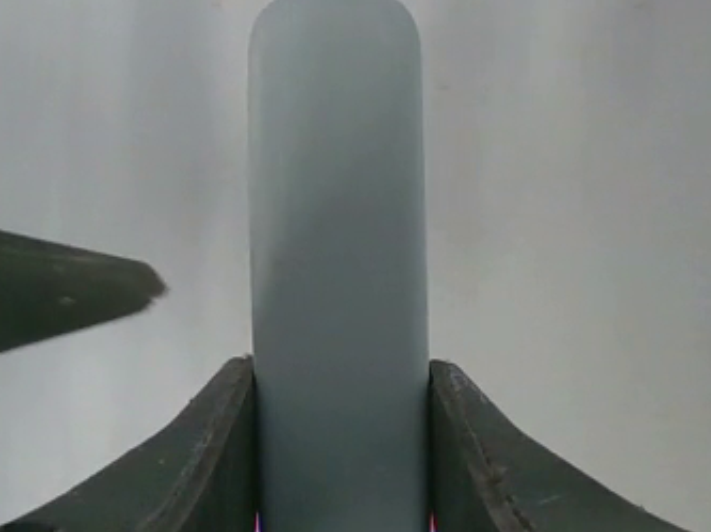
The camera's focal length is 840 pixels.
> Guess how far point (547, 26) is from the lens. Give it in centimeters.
Around 25.2 centimeters.
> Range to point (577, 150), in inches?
Around 9.7 inches.
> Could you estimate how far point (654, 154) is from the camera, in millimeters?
Around 232 millimeters.
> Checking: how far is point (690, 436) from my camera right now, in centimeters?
Around 22.8 centimeters.
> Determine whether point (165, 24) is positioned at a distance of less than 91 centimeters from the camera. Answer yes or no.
Yes.
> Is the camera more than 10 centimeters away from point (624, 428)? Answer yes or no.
Yes.
